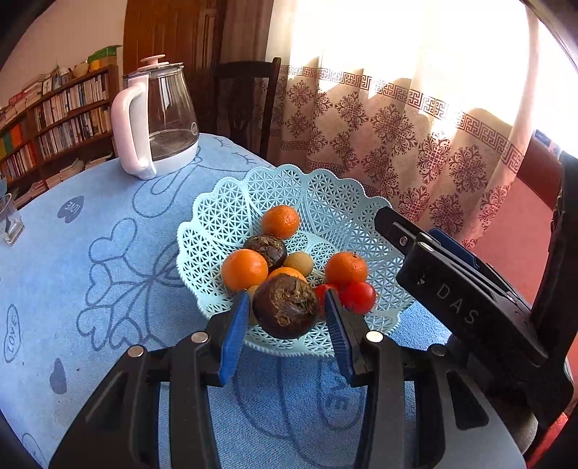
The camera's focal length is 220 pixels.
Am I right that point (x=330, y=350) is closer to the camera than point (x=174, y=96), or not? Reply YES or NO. YES
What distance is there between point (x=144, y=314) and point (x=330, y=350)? My estimate is 159 mm.
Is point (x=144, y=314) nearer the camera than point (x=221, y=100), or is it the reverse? Point (x=144, y=314) is in front.
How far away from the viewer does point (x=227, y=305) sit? The camera is 159 mm from point (x=227, y=305).
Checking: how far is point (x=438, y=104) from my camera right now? It's 363 mm away.
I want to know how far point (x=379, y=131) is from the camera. Looks like 639 mm.
